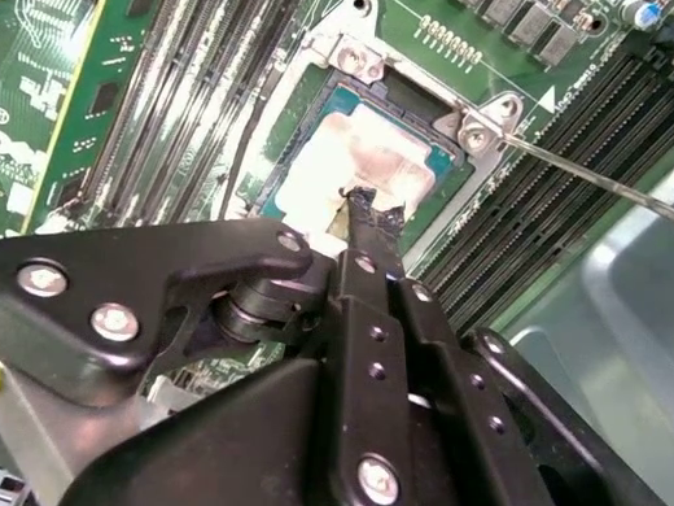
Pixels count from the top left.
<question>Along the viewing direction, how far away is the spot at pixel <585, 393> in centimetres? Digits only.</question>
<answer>17.1</answer>
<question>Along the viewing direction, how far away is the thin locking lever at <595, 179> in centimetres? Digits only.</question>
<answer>12.6</answer>
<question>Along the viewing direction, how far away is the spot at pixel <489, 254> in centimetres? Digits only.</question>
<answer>19.1</answer>
